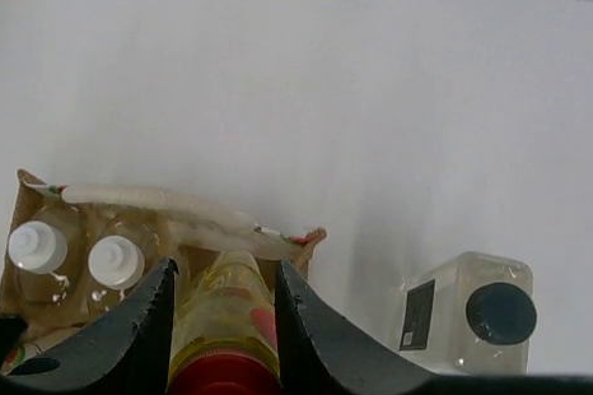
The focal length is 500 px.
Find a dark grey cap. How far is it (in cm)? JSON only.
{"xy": [475, 315], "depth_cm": 28.6}
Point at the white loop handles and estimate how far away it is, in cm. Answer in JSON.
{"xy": [150, 200], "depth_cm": 34.7}
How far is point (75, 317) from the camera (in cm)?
33.0
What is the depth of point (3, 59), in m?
0.558
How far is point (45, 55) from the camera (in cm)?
55.8
